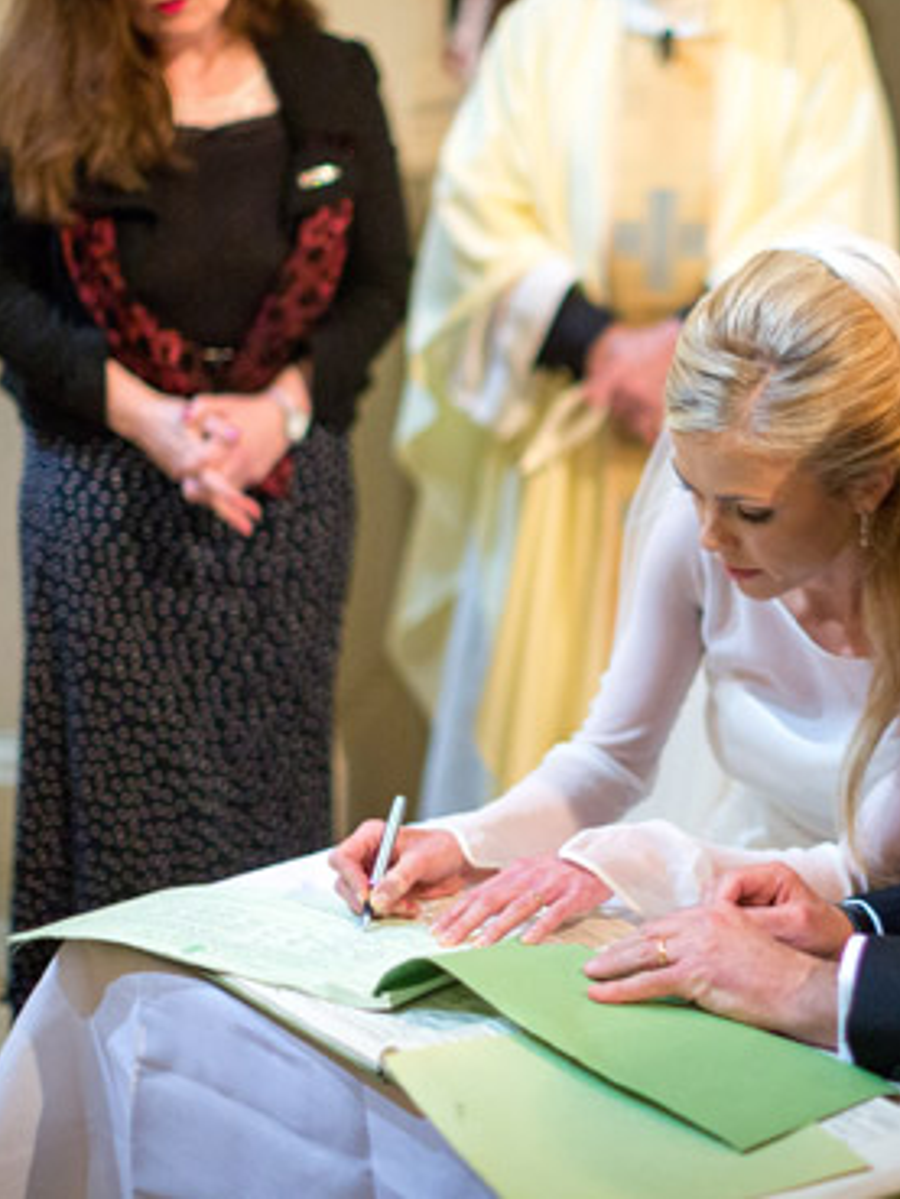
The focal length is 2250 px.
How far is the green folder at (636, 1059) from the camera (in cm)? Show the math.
Opposite edges: (377, 988), (891, 1091)
True size ≈ 37.2 cm
Size in pixels = √((891 - 377)² + (1091 - 988)²) = 524 px
Depth = focal length × true size / size in pixels = 2250 × 37.2 / 524 = 159.7 cm
